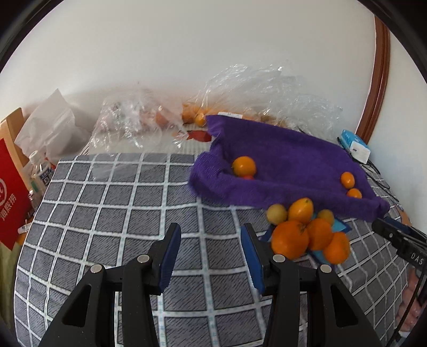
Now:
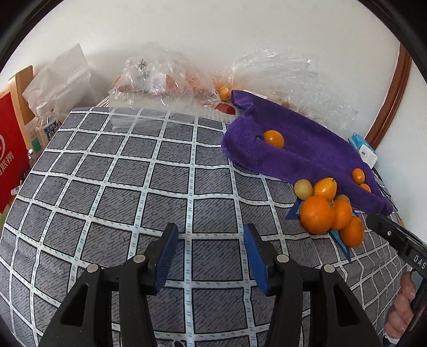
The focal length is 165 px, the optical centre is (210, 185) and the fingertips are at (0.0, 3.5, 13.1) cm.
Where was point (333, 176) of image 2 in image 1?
[309, 194]
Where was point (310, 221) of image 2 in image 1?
[281, 248]
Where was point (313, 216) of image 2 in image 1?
[283, 244]
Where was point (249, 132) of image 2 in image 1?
[211, 169]
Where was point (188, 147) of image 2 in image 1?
[160, 189]
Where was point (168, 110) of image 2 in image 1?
[142, 151]
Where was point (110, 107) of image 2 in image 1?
[91, 154]
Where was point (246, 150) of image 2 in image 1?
[211, 187]
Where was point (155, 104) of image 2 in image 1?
[130, 148]
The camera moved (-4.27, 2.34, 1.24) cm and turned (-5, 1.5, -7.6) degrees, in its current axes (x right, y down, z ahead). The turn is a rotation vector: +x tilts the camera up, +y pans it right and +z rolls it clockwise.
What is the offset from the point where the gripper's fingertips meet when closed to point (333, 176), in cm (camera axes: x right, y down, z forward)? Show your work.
Match in image 1: (309, 194)
Lens distortion: too large to triangulate
Depth by eye ≈ 17.5 cm
Right of the camera ≈ 16.4 cm
Down from the camera ≈ -1.2 cm
Offset = (right, down, depth) − fingertips = (16.4, -1.2, 17.5) − (0.0, 3.5, 13.1) = (16.4, -4.7, 4.4) cm
Between the fingers? no
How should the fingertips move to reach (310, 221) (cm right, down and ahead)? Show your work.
Match in image 1: (281, 248)
Lens distortion: too large to triangulate
Depth by eye ≈ 13.7 cm
Right of the camera ≈ 9.8 cm
Down from the camera ≈ 3.5 cm
Offset = (right, down, depth) − fingertips = (9.8, 3.5, 13.7) − (0.0, 3.5, 13.1) = (9.8, 0.0, 0.6) cm
Between the fingers? no
